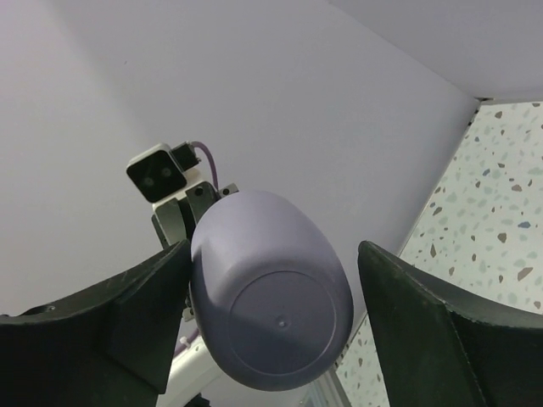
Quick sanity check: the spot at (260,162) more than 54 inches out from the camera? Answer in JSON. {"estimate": false}
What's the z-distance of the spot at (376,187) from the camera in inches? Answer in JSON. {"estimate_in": 31}
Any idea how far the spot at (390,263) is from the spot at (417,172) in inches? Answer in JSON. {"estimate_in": 29}
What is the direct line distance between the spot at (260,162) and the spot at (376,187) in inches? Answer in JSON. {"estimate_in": 11}
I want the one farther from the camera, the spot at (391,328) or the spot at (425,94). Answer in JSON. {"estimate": "spot at (425,94)"}
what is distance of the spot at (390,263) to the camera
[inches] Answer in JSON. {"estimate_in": 4}
